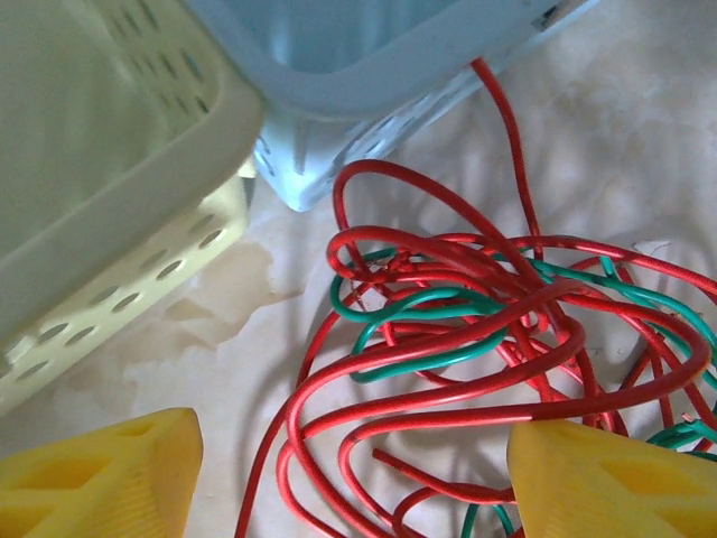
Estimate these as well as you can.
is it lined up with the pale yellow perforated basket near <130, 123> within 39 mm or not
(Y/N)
N

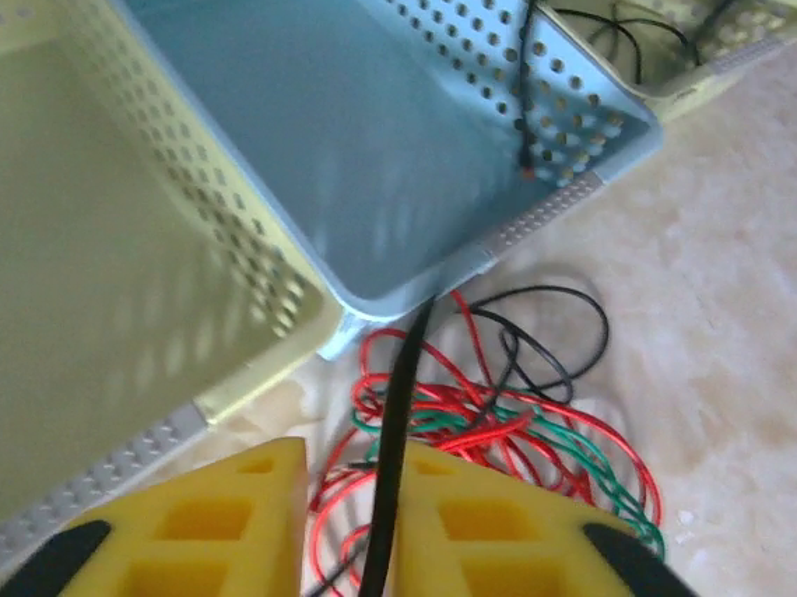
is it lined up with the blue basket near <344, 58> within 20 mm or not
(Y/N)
N

